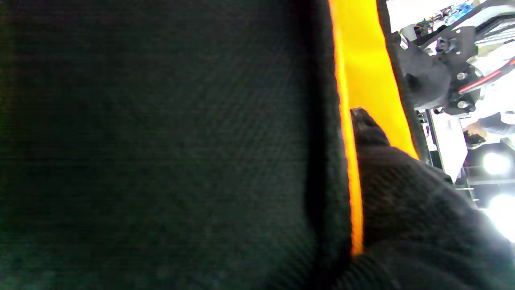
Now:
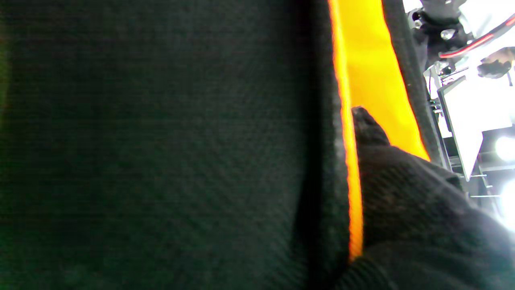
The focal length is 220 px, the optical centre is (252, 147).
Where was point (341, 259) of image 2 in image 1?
on the gripper
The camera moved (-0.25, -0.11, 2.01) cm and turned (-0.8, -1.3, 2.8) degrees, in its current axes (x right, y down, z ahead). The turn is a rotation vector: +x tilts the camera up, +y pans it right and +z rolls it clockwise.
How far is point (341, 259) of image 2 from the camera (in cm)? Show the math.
Same point in image 1: it moves with the camera, so can't triangulate
Depth ≈ 6.9 cm
